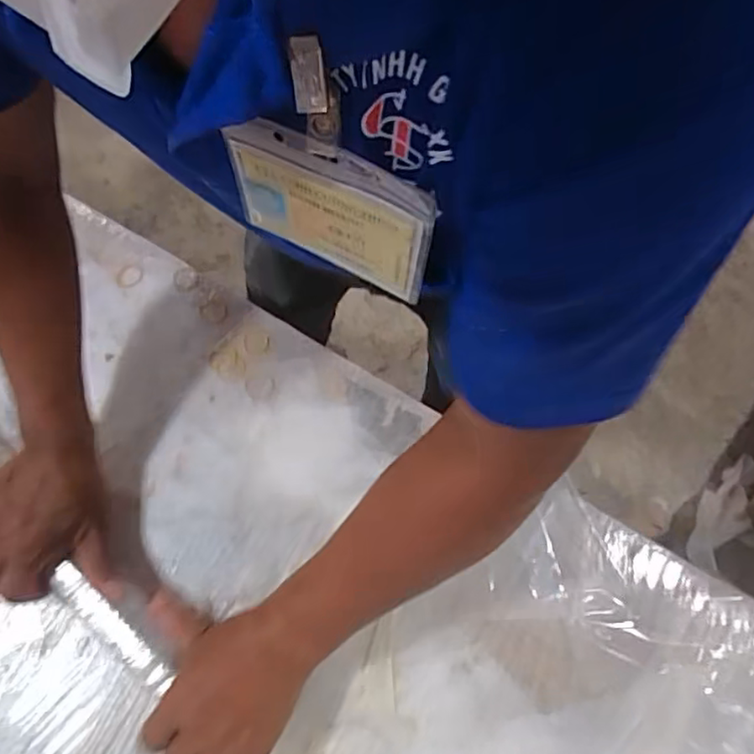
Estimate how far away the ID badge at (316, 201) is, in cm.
27.3
